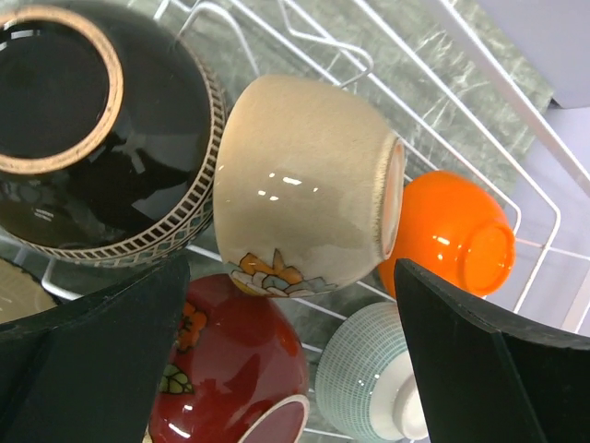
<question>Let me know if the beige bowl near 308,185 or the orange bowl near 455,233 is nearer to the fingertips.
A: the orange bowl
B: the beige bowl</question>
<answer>B: the beige bowl</answer>
